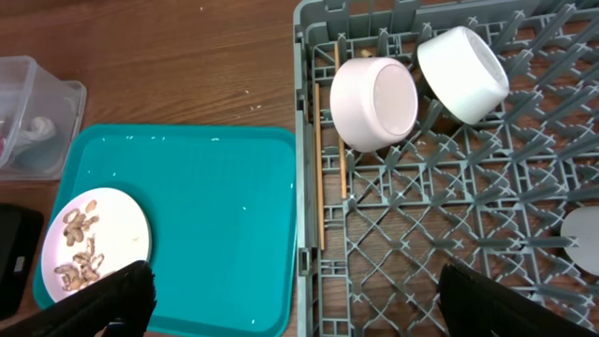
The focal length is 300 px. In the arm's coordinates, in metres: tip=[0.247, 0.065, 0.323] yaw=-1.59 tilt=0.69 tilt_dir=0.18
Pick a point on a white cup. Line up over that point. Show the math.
White cup: at (372, 89)
Where the gripper would land: (336, 252)
Gap right in the picture ≈ 0.049 m
Gap up in the picture ≈ 0.172 m
Picture right, in the arm's axes = (cos(yaw), sin(yaw)) = (cos(-1.59), sin(-1.59)) = (-0.019, -1.000)
Picture up, in the arm's axes = (-sin(yaw), cos(yaw)) = (1.000, -0.019)
Move = gap right · picture right + gap up · picture up = 0.049 · (-0.019, -1.000) + 0.172 · (1.000, -0.019) = (0.171, -0.052) m
New position = tip + move = (0.247, 0.065) + (0.171, -0.052) = (0.418, 0.013) m
Length of the move = √(0.171² + (-0.052)²) = 0.179 m
Lined up to begin with (within 0.02 m)? 0.179 ≥ 0.02, so no
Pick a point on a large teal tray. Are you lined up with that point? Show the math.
Large teal tray: at (207, 176)
Where the gripper would land: (336, 252)
Gap right in the picture ≈ -0.199 m
Gap up in the picture ≈ 0.113 m
Picture right, in the arm's axes = (cos(yaw), sin(yaw)) = (cos(-1.59), sin(-1.59)) = (-0.019, -1.000)
Picture up, in the arm's axes = (-sin(yaw), cos(yaw)) = (1.000, -0.019)
Move = gap right · picture right + gap up · picture up = -0.199 · (-0.019, -1.000) + 0.113 · (1.000, -0.019) = (0.117, 0.197) m
New position = tip + move = (0.247, 0.065) + (0.117, 0.197) = (0.364, 0.262) m
Length of the move = √(0.117² + 0.197²) = 0.229 m
Lined up (within 0.02 m)? 0.229 ≥ 0.02, so no
